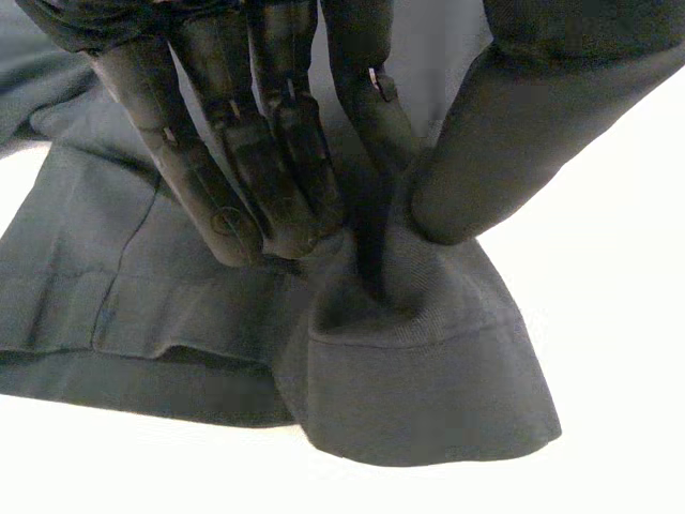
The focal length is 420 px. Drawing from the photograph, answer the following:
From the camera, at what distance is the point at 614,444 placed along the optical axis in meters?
0.178

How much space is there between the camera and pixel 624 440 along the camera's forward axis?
0.179 m

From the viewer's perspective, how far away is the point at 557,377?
192 millimetres

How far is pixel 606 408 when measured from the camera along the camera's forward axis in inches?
7.28

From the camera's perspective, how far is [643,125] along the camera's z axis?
262mm
